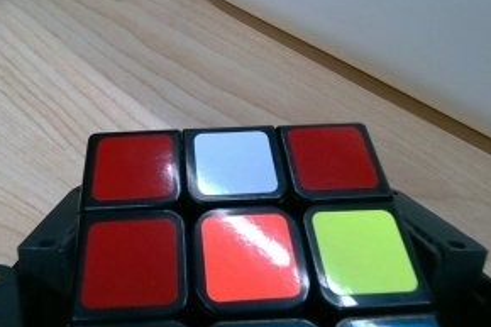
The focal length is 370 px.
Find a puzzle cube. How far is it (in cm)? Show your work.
Location: (251, 263)
Edges: (79, 261), (416, 259)
Apparent size = sqrt((416 - 79)^2 + (261 - 259)^2) = 337 px
Real size: about 5.5 cm
Depth = focal length * real size / apparent size = 370 * 5.5 / 337 = 6.0 cm
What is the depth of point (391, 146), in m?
0.148
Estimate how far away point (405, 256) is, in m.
0.060
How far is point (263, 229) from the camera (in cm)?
6.2
